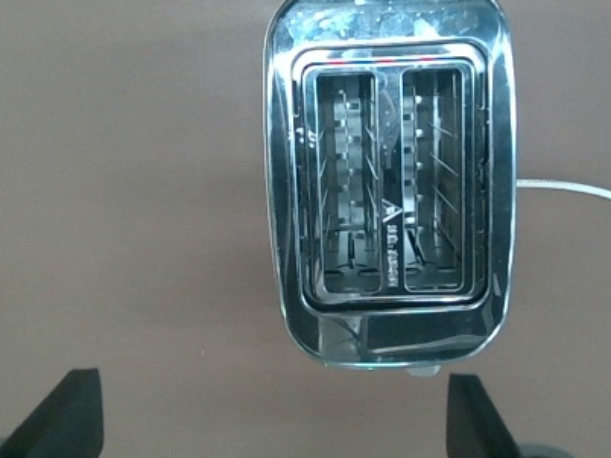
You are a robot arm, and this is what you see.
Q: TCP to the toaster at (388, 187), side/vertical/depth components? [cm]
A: right 5.5, up 2.6, forward 20.8
